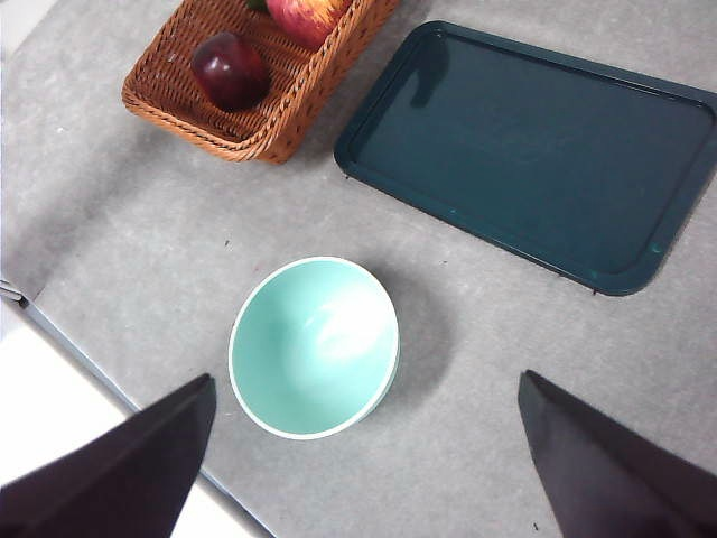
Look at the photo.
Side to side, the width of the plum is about 6.0 centimeters.
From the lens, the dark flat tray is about 38.6 centimeters away.
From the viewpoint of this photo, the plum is 44.7 centimeters away.
